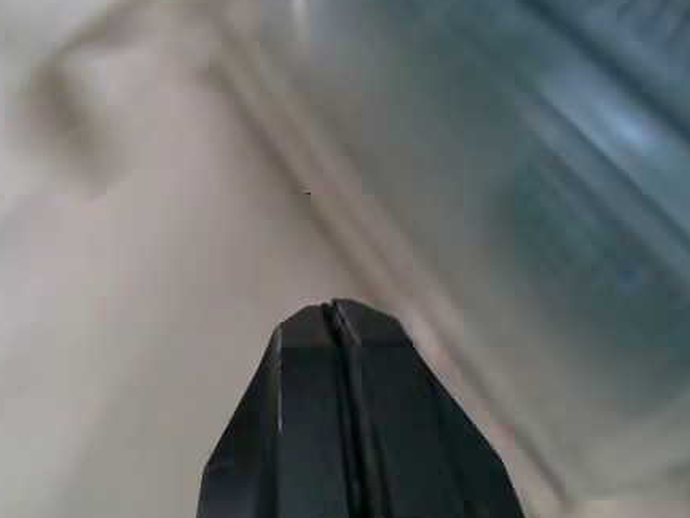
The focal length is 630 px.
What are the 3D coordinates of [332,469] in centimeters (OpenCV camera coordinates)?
(-0.1, 2.1, 6.2)

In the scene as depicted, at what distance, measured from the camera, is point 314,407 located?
68 mm

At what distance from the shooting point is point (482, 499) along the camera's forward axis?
63 millimetres

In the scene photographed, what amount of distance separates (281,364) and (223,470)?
0.046 feet

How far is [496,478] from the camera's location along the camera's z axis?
0.065 m

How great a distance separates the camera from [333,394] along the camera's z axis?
0.070 meters

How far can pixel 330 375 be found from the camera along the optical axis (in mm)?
72

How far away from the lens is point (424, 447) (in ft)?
0.215

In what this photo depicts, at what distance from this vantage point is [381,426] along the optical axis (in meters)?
0.066

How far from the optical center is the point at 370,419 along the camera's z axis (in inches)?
2.64

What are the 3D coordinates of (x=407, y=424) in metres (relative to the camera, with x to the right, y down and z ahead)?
(0.007, 0.018, 0.067)

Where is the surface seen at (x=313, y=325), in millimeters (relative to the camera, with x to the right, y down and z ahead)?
(-4, 9, 85)

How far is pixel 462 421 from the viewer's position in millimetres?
70
